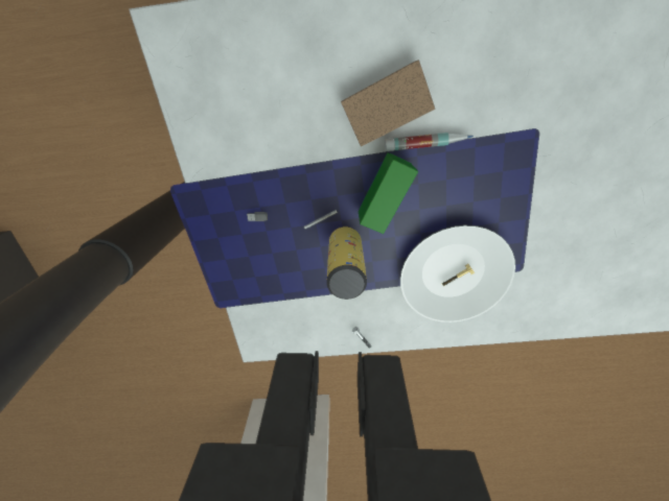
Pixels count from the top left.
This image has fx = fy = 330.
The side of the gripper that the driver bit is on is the left.
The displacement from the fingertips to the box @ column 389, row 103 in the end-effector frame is 2 inches to the right, 2 inches up and 15 inches forward.
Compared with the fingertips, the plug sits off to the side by 5 inches to the left.
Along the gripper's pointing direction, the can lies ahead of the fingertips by 11 inches.
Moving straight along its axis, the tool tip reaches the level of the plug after 16 inches.
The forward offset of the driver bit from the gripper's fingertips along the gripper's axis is 16 inches.
